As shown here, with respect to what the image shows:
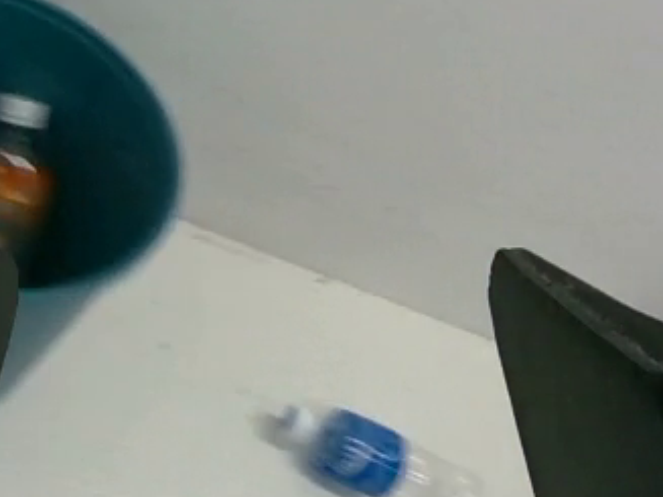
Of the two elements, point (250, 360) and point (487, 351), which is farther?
point (487, 351)

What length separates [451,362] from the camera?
0.95 meters

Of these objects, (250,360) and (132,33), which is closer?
(132,33)

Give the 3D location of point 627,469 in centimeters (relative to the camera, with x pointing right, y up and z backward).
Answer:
(3.4, -2.5, -9.7)

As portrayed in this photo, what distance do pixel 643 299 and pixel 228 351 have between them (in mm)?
506

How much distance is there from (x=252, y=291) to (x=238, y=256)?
42 millimetres

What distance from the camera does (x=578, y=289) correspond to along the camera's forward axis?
0.395 ft

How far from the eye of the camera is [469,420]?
36.11 inches

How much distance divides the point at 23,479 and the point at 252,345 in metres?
0.26

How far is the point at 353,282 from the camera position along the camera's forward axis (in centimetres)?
92.9

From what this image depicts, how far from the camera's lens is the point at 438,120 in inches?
29.55

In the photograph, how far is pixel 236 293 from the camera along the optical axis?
2.709 ft

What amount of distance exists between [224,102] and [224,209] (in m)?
0.14

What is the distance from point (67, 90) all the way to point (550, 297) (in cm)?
49.5

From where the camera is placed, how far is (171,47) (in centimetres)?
67.9

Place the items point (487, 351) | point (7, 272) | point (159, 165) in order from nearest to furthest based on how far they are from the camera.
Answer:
point (7, 272)
point (159, 165)
point (487, 351)

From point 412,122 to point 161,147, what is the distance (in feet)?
1.01

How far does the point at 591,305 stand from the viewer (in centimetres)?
11.3

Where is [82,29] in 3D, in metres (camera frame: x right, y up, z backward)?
(-0.170, 0.149, -0.519)

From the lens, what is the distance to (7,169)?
47.0 centimetres

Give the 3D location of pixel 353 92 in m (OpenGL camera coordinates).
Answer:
(0.020, 0.144, -0.723)

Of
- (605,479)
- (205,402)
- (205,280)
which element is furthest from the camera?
(205,280)

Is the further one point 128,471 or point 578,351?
point 128,471
